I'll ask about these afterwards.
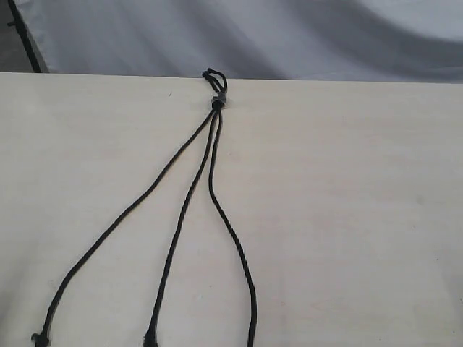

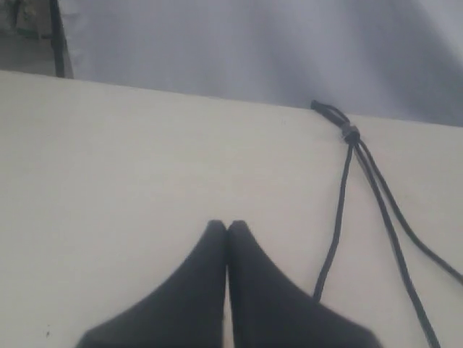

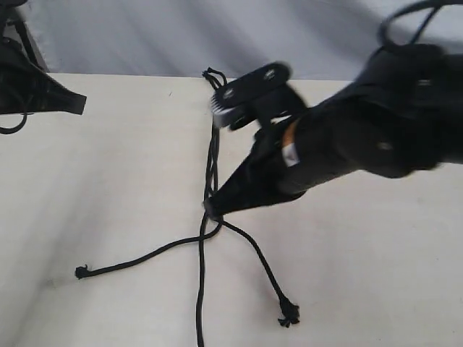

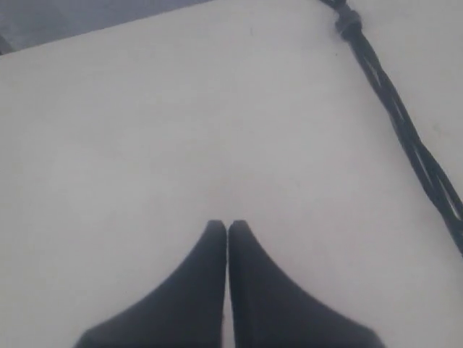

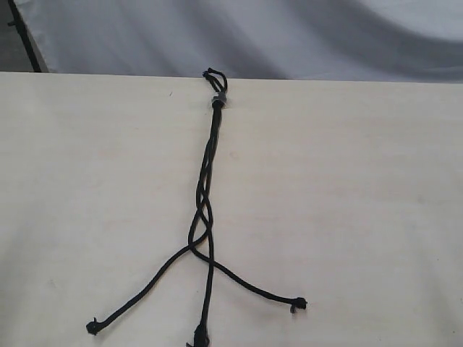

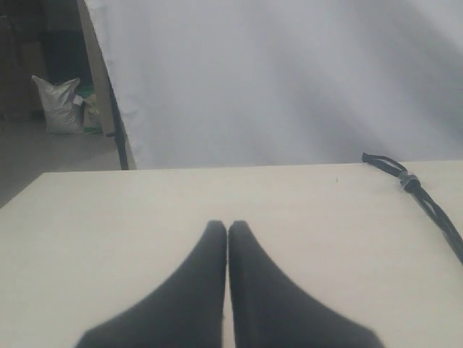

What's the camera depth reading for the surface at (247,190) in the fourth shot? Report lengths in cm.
35.7
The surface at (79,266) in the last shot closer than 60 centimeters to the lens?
Yes.
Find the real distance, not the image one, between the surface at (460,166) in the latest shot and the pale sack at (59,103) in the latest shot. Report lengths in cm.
277.6
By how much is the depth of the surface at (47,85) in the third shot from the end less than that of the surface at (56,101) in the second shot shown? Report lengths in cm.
11.6
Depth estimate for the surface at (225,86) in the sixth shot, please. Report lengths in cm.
93.0
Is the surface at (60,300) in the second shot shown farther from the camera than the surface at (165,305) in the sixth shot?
Yes.
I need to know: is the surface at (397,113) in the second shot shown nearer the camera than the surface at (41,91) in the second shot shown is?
No.
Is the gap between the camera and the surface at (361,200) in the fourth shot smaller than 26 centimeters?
No.
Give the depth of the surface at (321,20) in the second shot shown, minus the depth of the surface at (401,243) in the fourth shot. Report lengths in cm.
57.8
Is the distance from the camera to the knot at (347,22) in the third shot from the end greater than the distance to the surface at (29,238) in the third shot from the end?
Yes.
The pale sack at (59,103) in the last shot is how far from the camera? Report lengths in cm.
278.7
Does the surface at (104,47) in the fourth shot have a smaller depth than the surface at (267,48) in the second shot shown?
Yes.
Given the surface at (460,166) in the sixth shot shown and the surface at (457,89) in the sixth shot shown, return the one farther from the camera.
surface at (457,89) in the sixth shot shown
